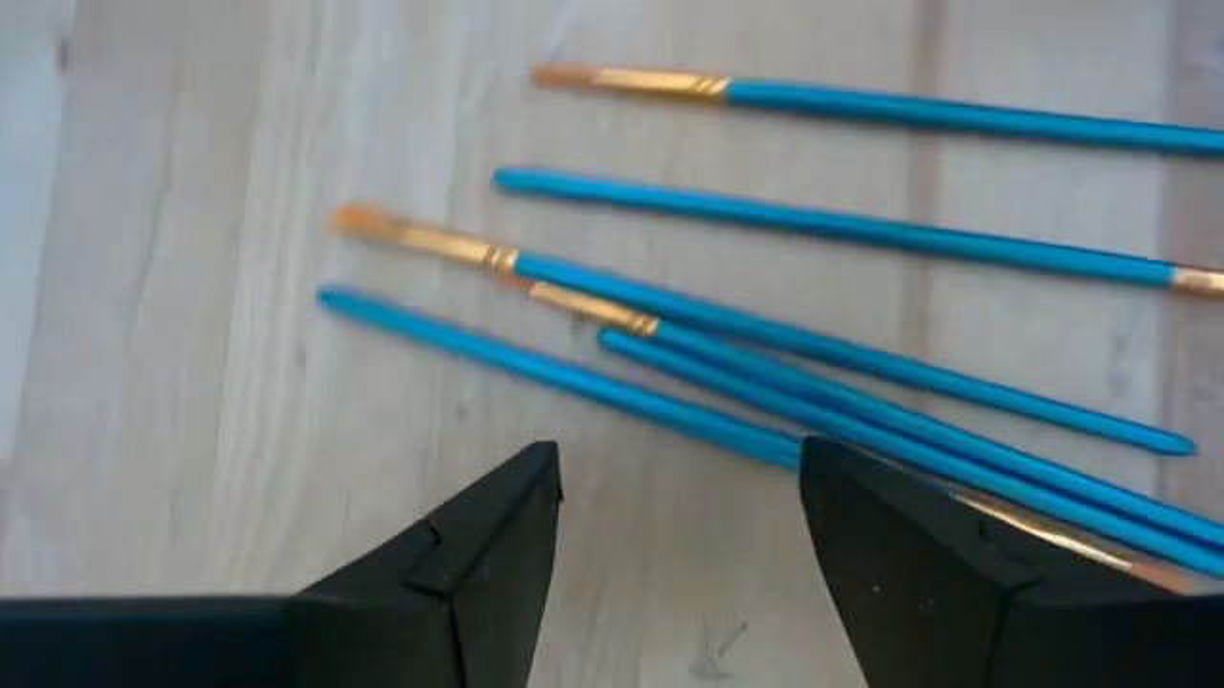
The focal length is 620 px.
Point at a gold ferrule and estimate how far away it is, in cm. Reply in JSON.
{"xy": [605, 312], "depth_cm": 12.7}
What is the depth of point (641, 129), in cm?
13.0
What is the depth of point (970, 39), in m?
0.125
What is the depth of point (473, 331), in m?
0.130
